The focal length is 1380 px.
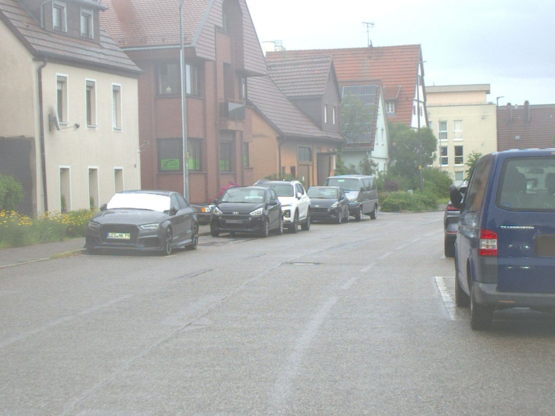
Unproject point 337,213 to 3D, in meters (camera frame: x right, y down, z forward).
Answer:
(2.33, 0.20, 53.62)

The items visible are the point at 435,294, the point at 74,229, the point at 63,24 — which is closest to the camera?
the point at 435,294

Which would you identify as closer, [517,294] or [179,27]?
[517,294]

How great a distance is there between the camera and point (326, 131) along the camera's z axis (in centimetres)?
7642

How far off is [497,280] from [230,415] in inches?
219

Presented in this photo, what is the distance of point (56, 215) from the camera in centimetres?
3458

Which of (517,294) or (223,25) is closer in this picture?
(517,294)

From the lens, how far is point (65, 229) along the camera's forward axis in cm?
3427

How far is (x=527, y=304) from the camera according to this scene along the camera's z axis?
14.1m

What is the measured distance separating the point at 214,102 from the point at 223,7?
383cm

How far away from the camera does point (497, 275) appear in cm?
1417

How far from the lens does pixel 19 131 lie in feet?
132

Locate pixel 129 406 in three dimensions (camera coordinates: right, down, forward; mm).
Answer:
(-1040, 1380, 9665)

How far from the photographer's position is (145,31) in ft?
182

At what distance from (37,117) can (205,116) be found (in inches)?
619

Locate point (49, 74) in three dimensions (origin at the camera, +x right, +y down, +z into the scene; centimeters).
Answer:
(-667, -388, 4019)

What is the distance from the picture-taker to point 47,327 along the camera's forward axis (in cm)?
1495

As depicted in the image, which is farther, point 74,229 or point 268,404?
point 74,229

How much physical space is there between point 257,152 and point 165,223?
34.0 meters

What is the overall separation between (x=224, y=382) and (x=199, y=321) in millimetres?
4984

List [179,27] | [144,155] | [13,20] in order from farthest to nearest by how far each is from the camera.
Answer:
[179,27] → [144,155] → [13,20]

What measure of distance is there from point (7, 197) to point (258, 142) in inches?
1168

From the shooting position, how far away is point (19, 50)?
4013 cm
